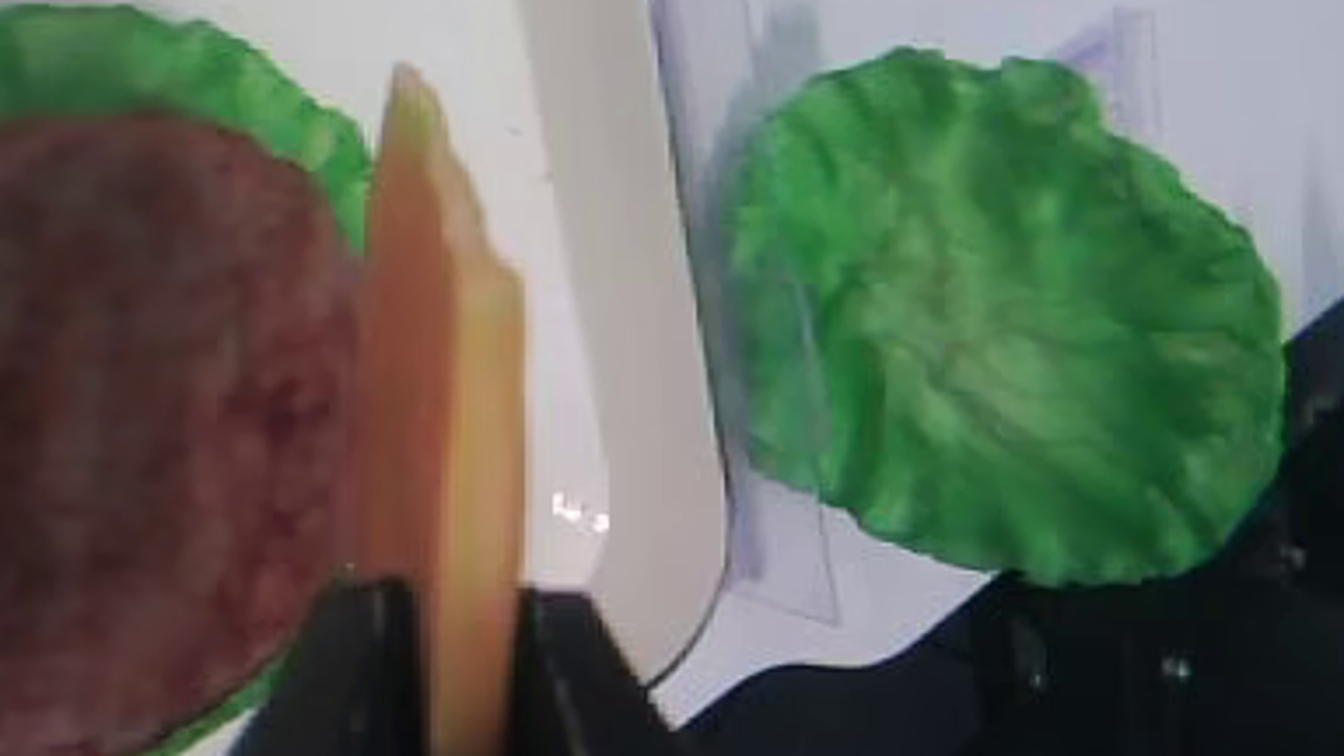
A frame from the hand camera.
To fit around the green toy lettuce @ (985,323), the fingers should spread 103 mm.
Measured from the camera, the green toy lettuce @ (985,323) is 351 mm away.
